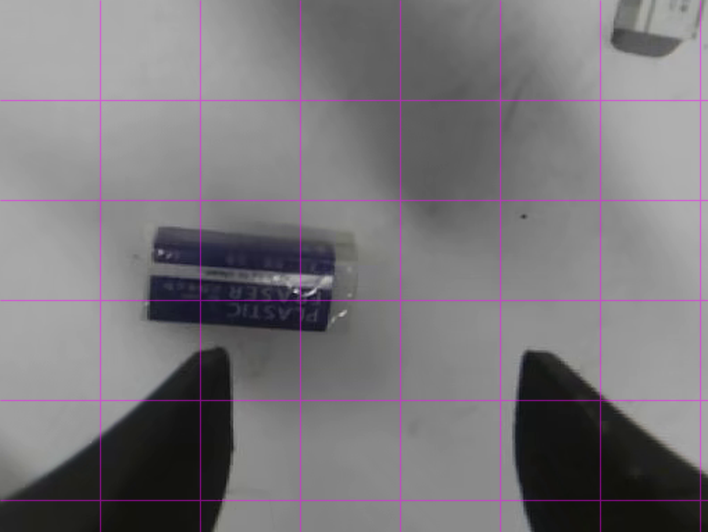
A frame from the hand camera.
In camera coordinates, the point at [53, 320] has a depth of 6.7 in.
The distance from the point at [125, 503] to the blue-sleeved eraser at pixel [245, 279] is 3.6 in.
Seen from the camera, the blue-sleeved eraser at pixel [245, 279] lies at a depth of 6.4 in.
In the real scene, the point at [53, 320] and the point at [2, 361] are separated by 0.7 in, point to point.
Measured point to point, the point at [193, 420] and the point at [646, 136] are 5.3 in apart.
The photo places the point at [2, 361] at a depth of 6.8 in.
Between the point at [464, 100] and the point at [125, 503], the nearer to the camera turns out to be the point at [125, 503].
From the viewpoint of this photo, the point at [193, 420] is 3.9 in away.
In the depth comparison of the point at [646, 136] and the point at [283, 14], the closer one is the point at [283, 14].
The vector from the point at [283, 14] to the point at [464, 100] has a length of 1.9 in.
